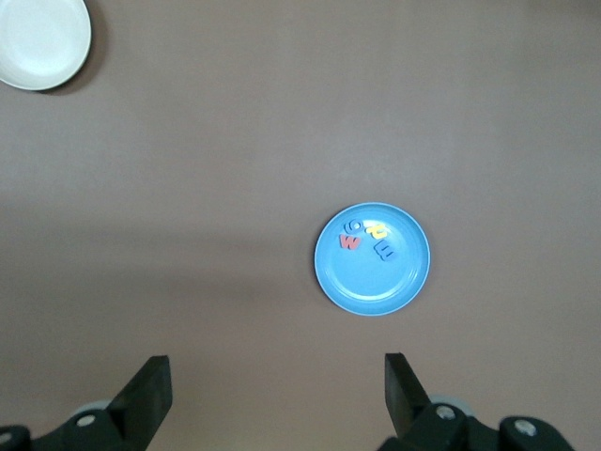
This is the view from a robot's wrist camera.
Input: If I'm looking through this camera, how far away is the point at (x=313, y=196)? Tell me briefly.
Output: About 0.635 m.
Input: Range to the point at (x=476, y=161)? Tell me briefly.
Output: About 0.623 m from the camera.
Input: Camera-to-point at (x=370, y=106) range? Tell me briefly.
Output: About 0.617 m from the camera.
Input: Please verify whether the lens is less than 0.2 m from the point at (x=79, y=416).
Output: Yes.
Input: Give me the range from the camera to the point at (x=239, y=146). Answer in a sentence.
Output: Its depth is about 0.628 m.
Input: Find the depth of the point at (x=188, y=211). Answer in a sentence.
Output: It's 0.640 m away.
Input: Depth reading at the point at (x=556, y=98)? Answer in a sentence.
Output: The depth is 0.610 m.
